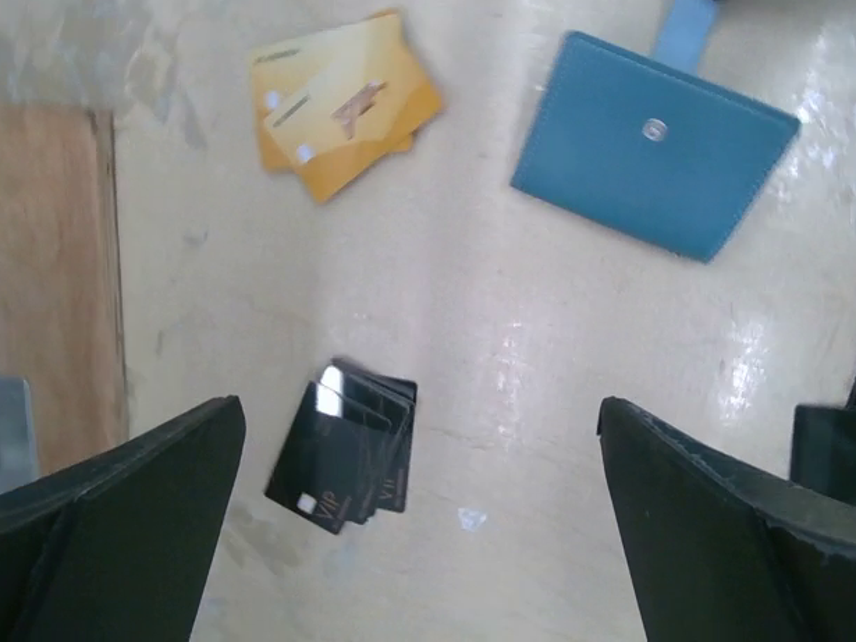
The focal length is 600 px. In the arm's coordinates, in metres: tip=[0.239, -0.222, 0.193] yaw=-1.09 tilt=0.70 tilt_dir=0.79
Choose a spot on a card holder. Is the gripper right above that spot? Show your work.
Card holder: at (652, 148)
Spot straight below the gripper: (518, 299)
Offset right in the image ≈ 0.062 m
Offset up in the image ≈ 0.076 m
Image right, in the arm's axes = (cos(yaw), sin(yaw)) = (cos(-1.09), sin(-1.09)) = (0.462, -0.887)
Image up, in the arm's axes = (-sin(yaw), cos(yaw)) = (0.887, 0.462)
Move = offset right * image right + offset up * image up = 0.062 * (0.462, -0.887) + 0.076 * (0.887, 0.462) = (0.096, -0.020) m
New position = tip + move = (0.239, -0.222) + (0.096, -0.020) = (0.335, -0.242) m
Distance to move = sqrt(0.096^2 + (-0.020)^2) = 0.098 m
Lined up (within 0.02 m)? 0.098 >= 0.02, so no
